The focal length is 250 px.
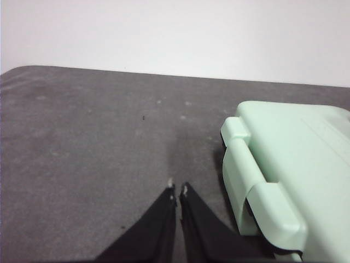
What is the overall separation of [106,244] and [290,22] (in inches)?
26.36

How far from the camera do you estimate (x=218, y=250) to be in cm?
7.0

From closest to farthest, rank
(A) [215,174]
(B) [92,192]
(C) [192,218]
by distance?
(C) [192,218]
(B) [92,192]
(A) [215,174]

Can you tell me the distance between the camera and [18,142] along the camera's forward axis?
1.183 ft

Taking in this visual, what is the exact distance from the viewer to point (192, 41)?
2.158ft

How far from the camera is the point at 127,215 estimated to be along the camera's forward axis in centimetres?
26.8

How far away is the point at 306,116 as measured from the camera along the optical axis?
12.68 inches

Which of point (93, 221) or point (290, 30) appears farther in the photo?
point (290, 30)

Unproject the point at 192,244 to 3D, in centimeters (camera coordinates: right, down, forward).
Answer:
(0.5, 4.1, 9.0)

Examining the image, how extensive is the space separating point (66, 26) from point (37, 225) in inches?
20.77

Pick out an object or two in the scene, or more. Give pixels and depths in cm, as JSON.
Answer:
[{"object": "flat griddle", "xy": [295, 165], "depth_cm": 22.6}]

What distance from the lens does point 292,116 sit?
12.53 inches

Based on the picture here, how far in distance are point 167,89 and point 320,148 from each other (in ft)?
1.335

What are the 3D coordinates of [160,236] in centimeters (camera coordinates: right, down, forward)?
(-0.6, 3.3, 7.9)

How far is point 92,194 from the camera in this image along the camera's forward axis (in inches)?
11.39

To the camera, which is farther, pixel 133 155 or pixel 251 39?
pixel 251 39

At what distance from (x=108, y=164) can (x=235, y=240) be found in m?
0.287

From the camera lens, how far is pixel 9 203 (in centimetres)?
26.7
